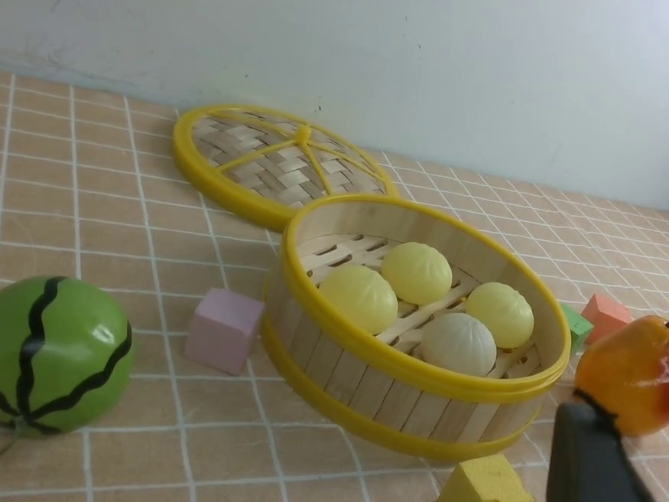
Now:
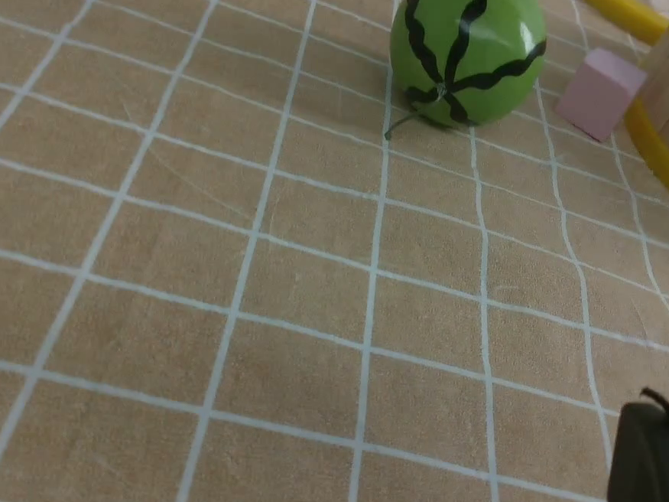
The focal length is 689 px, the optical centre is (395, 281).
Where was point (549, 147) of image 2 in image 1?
[178, 406]
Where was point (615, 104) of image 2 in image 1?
[236, 344]
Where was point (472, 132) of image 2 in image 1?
[83, 427]
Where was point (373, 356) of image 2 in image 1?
out of view
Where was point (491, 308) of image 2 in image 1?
out of view
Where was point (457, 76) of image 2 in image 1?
[33, 407]
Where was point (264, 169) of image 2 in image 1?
out of view
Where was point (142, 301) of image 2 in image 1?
out of view
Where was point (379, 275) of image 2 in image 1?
out of view
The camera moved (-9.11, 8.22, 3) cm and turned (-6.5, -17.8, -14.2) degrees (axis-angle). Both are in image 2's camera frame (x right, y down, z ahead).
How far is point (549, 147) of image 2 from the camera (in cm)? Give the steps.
Match in image 1: (178, 406)
Lens distortion: small
Without the rotation = (178, 406) rotated by (6.5, 17.8, 14.2) degrees = (385, 295)
Shift in x = 385 - 549 = -164 px
Pixels from centre = 385 - 395 = -10 px
Depth = (focal length * move right - pixels from centre * move ahead) / shift = (689 * (-9.11) - (-10) * 3) / (-164) = (-6276.79 - (-30)) / (-164) = -6246.79 / (-164) = 38.1 cm
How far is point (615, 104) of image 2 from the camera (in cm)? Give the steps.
Match in image 1: (236, 344)
Lens distortion: small
Without the rotation = (236, 344) rotated by (6.5, 17.8, 14.2) degrees = (450, 252)
Shift in x = 450 - 615 = -165 px
Pixels from centre = 450 - 395 = 55 px
Depth = (focal length * move right - pixels from centre * move ahead) / shift = (689 * (-9.11) - 55 * 3) / (-165) = (-6276.79 - 165) / (-165) = -6441.79 / (-165) = 39.0 cm
